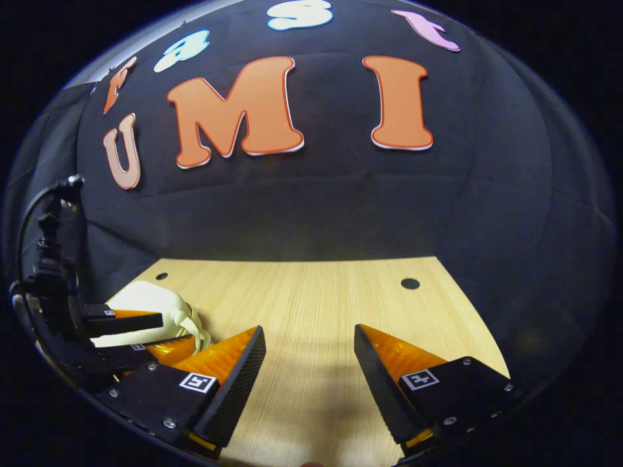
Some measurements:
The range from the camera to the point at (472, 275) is 63.8 centimetres.
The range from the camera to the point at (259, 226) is 63.2 centimetres.
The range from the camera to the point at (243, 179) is 54.7 centimetres.
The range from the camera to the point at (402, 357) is 9.2 centimetres.
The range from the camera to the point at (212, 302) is 50.6 centimetres.
